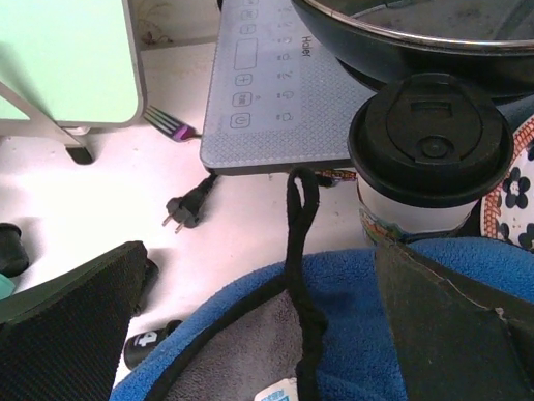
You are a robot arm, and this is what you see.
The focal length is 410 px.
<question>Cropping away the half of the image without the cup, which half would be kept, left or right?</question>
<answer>right</answer>
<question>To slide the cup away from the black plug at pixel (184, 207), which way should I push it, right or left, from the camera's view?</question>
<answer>right</answer>
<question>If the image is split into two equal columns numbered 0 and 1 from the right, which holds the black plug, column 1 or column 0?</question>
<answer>column 1</answer>
